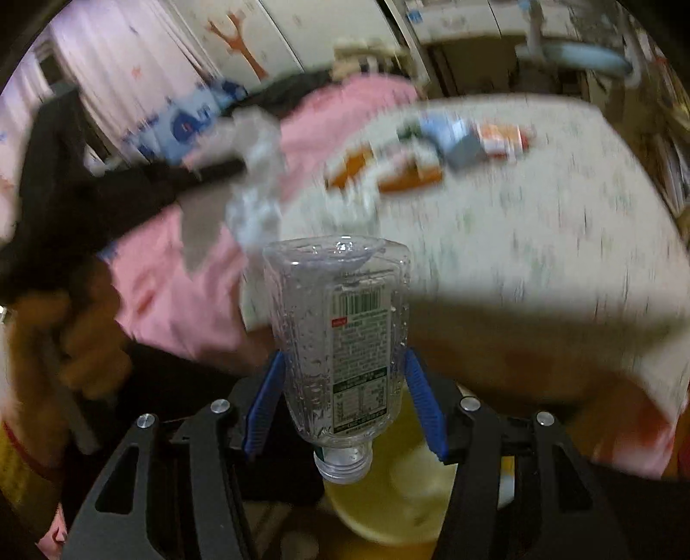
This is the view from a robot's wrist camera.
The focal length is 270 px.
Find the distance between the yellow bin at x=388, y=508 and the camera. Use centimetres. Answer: 32.3
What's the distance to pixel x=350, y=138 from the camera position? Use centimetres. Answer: 50.3
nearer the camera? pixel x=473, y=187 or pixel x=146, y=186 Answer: pixel x=146, y=186
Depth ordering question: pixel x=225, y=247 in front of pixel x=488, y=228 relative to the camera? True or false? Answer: false
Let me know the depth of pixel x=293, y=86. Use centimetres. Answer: 77.7
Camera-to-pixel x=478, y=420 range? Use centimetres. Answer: 6.4
